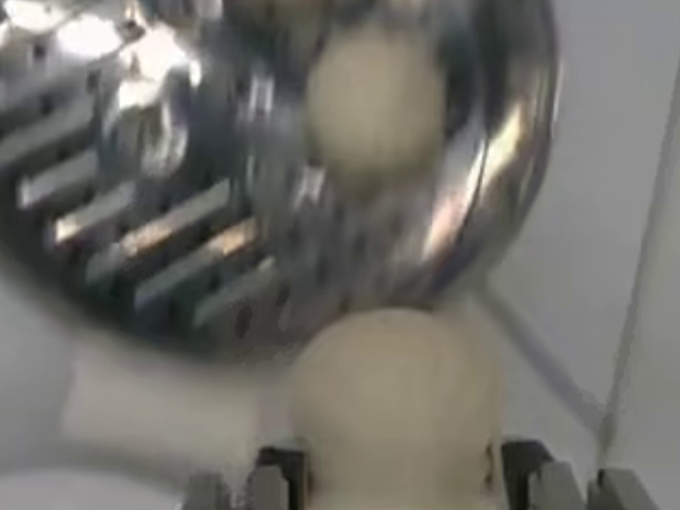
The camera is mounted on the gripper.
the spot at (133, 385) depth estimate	488mm
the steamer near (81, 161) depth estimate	357mm
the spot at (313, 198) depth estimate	381mm
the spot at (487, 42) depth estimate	380mm
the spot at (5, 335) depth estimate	475mm
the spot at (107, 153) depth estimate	360mm
